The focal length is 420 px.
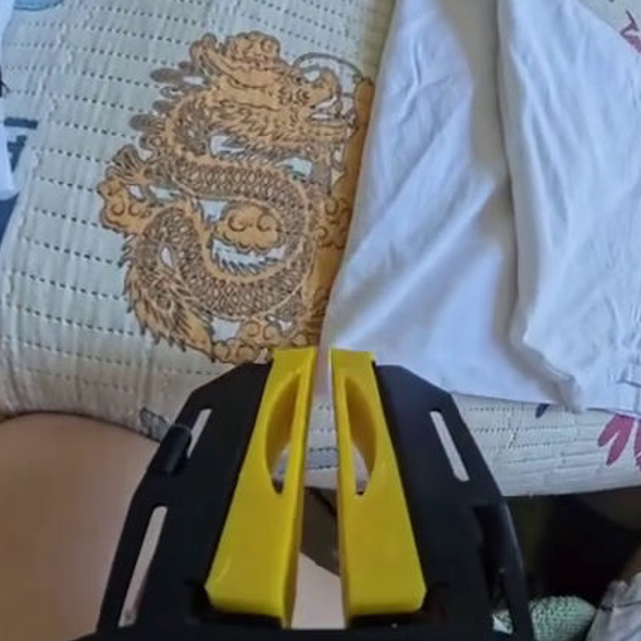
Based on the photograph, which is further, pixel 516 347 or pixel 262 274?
pixel 516 347

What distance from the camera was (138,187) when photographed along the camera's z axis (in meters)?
0.195

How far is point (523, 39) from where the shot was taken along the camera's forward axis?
0.911 feet

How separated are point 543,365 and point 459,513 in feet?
0.860

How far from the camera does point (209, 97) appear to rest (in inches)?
8.21

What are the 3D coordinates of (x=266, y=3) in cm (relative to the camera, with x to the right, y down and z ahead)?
(-3.4, -20.0, 22.1)

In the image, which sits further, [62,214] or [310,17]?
[310,17]

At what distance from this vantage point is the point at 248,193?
219mm

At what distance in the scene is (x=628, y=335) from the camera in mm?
343

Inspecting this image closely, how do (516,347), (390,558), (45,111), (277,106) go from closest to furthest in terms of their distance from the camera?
(390,558) → (45,111) → (277,106) → (516,347)

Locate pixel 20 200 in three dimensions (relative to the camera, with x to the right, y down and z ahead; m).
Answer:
(-0.149, -0.061, 0.173)

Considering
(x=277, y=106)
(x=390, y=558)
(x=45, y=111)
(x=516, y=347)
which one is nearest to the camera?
(x=390, y=558)

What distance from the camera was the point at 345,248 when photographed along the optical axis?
24.0cm

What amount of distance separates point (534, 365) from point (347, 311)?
0.532 feet

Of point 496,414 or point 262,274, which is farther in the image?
point 496,414

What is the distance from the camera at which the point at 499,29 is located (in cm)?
27.4

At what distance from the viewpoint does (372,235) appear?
241 mm

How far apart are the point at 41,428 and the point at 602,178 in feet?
1.584

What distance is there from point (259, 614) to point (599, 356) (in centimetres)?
37.5

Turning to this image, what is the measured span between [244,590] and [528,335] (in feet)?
0.924

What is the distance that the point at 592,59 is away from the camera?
33.3 cm

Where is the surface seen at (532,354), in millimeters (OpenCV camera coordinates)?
(156, 24, 285)

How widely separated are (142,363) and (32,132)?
13.7 cm
